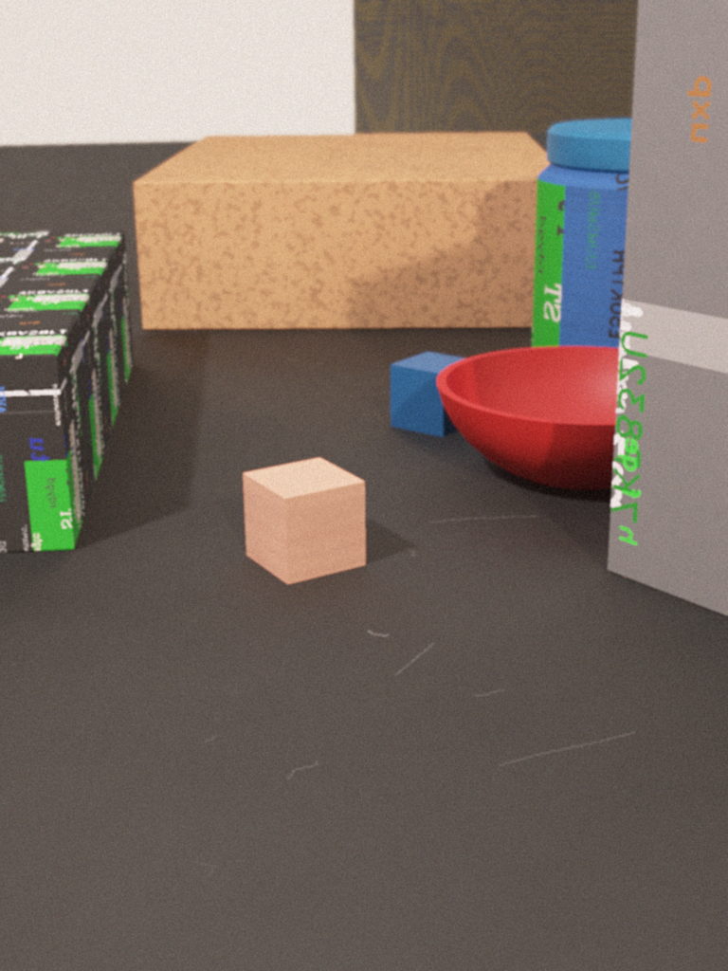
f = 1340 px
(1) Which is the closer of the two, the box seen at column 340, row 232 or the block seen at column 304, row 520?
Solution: The block is closer to the camera.
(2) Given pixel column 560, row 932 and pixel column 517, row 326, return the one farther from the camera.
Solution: Pixel column 517, row 326, it's more distant.
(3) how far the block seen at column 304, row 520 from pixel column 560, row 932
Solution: About 6.3 in.
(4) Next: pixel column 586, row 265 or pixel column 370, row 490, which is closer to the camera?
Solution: It's pixel column 370, row 490.
